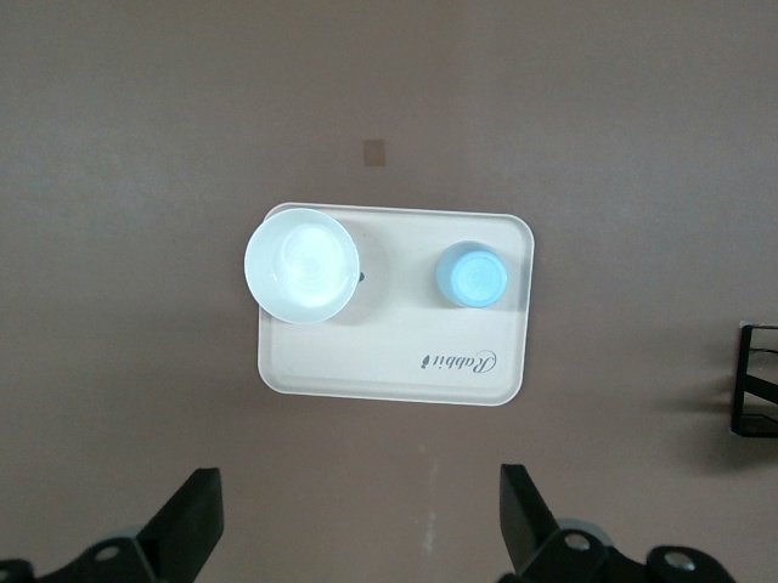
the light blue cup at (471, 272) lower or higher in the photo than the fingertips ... higher
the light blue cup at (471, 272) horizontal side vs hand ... right
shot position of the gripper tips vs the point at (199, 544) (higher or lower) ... higher
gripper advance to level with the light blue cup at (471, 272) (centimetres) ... 29
